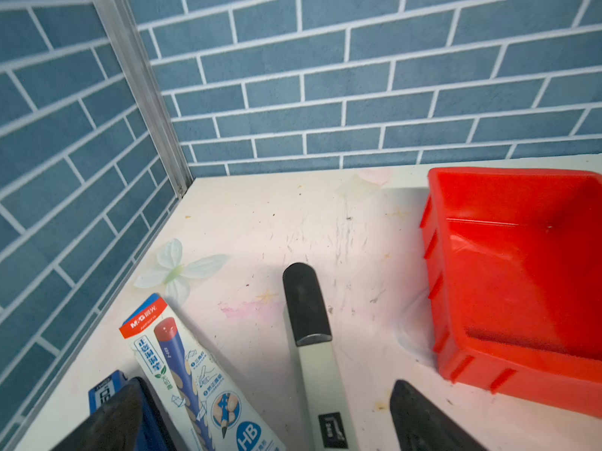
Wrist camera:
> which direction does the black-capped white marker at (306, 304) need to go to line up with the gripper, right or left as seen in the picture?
Left
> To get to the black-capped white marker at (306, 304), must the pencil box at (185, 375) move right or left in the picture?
Right
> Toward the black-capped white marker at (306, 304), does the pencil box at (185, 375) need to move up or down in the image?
Up
